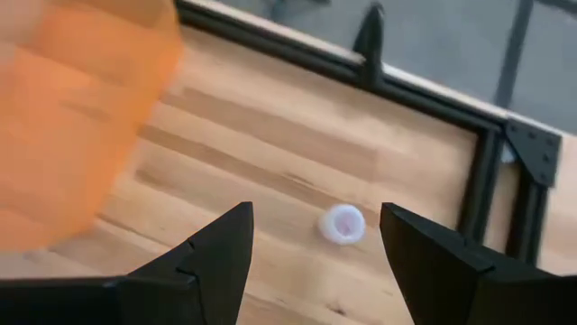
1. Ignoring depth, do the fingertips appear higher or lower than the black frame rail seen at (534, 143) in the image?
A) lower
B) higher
A
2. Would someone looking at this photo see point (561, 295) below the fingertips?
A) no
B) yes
B
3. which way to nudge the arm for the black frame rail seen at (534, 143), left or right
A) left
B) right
B
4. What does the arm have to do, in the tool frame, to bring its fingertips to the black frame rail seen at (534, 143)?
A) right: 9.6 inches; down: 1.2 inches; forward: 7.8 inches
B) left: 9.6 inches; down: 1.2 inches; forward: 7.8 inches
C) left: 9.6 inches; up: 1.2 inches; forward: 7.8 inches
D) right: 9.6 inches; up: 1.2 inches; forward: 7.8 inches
A
